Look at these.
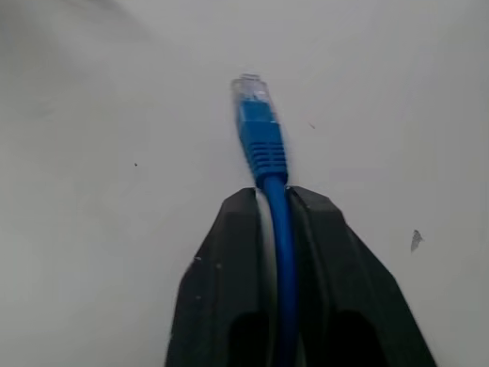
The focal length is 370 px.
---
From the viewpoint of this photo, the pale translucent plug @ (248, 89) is 13.0 cm away.
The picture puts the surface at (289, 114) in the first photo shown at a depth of 12.7 cm.
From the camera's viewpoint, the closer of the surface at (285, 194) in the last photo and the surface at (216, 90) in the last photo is the surface at (285, 194) in the last photo.
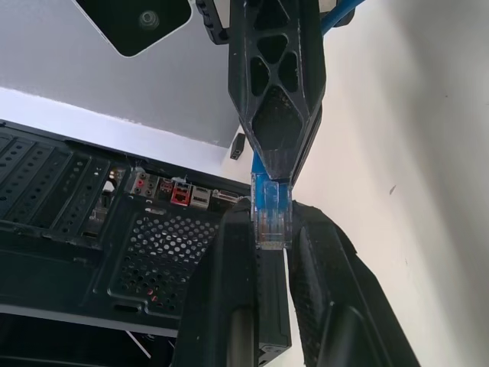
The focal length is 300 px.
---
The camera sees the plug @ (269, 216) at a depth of 8.5 cm.
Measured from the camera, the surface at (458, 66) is 16.5 cm away.
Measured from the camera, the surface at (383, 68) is 23.1 cm away.
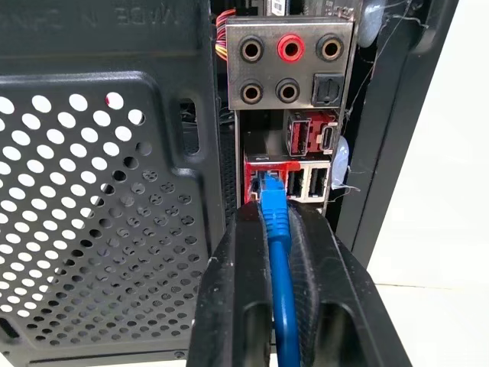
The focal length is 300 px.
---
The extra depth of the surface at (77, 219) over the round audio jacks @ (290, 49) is 2.4 cm.
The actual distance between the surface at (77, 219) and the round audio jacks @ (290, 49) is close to 10.3 cm.
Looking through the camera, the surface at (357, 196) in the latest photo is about 12.8 cm away.
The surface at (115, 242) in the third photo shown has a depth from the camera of 12.8 cm.
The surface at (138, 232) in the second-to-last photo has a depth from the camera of 28.0 cm.
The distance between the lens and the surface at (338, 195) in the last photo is 12.8 cm.
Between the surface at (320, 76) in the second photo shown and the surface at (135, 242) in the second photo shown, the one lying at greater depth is the surface at (135, 242) in the second photo shown.
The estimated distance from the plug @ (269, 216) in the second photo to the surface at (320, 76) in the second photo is 4.0 cm.
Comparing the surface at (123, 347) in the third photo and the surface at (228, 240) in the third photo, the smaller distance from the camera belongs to the surface at (228, 240) in the third photo.
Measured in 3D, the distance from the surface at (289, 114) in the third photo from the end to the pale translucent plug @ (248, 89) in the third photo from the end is 1.8 cm.
